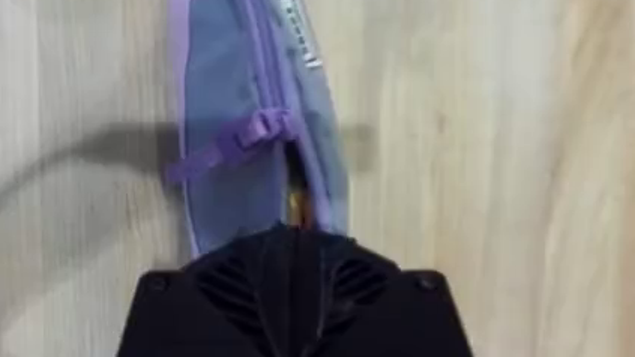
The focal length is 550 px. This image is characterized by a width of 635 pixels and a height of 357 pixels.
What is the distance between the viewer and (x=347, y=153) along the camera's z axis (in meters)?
0.342

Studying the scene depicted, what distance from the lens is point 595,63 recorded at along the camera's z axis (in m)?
0.377

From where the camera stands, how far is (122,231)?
31.4 cm

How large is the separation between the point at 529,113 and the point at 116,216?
0.268 meters

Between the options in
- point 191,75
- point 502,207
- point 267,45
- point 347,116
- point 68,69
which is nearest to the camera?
point 267,45

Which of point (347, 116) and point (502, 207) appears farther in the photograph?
point (502, 207)

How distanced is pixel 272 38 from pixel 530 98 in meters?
0.208

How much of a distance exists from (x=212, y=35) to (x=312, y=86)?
5.9cm

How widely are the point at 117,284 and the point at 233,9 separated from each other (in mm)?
173

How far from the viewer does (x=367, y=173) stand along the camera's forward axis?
34.6 cm

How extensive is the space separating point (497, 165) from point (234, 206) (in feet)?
0.645

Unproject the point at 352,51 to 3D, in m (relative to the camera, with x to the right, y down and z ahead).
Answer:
(0.020, -0.077, 0.338)

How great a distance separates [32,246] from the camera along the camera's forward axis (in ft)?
0.992

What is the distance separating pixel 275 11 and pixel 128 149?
0.126 m

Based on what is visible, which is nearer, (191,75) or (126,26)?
(191,75)

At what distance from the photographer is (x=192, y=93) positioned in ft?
0.896

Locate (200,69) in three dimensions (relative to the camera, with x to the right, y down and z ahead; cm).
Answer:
(-5.7, -5.3, 26.8)

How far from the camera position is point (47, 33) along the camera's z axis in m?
0.297

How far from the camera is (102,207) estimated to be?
0.310m

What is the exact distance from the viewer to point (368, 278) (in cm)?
15.6

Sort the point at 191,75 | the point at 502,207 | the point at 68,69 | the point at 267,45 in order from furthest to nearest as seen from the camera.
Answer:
the point at 502,207, the point at 68,69, the point at 191,75, the point at 267,45

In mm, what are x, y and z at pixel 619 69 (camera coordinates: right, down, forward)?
(201, -72, 382)

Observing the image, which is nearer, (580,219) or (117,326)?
(117,326)
